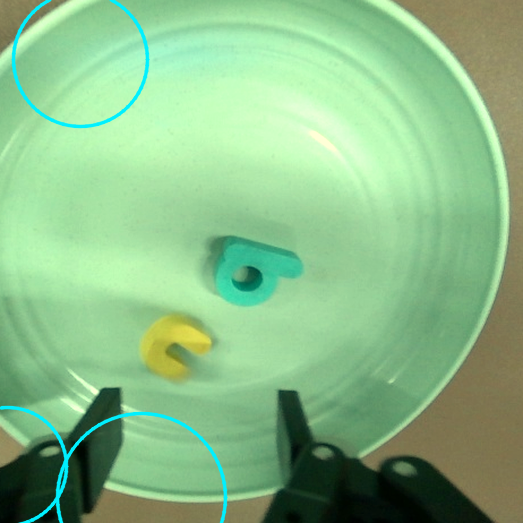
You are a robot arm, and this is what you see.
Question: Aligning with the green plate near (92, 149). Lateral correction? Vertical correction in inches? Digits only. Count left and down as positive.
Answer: (1.4, -3.8)

